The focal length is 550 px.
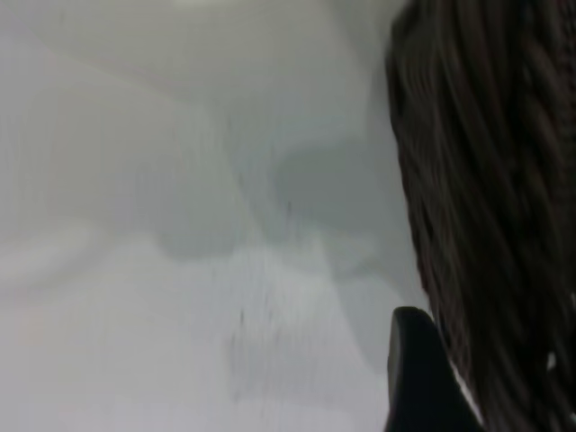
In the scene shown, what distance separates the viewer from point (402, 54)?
0.185m

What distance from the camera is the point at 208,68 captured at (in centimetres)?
17.1

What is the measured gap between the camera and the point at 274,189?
0.636 feet

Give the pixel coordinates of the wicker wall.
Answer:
(490, 179)

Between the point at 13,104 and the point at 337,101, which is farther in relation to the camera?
the point at 337,101

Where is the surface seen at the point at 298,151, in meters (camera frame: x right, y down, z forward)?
(0.001, -0.025, 0.191)

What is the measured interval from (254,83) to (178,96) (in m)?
0.024

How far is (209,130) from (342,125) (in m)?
0.047

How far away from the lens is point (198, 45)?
0.168 metres

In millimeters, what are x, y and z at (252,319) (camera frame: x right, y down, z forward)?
(-16, 38, 212)

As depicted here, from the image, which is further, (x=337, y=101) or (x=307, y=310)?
(x=307, y=310)

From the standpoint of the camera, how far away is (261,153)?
0.187m

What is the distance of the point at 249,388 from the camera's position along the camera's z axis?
224 millimetres

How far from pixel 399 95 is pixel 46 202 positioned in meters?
0.121

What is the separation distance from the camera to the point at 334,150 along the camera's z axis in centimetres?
19.5

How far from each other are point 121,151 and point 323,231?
0.254ft

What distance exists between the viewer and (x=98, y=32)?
6.24 inches

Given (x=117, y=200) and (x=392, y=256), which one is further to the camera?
(x=392, y=256)
